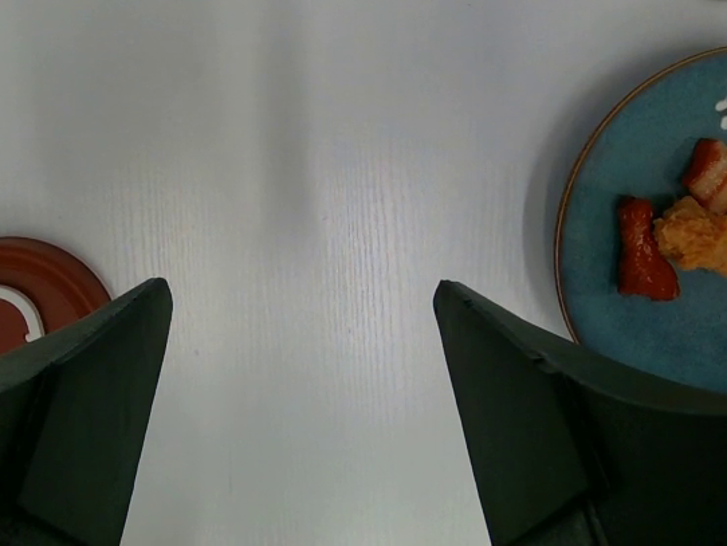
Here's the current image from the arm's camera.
How far to go forward till I'm level with the red lid at 3,291 in centimeters? A rough figure will do. Digits only. 7
Still short of the teal plate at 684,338 after the jaws advance 10 cm straight ahead? No
Would lining up on the red lid at 3,291 mean heading right? No
Exercise: find the lateral displacement from the fingertips to the teal plate. Measure in centimeters. A rough figure will do. right 23
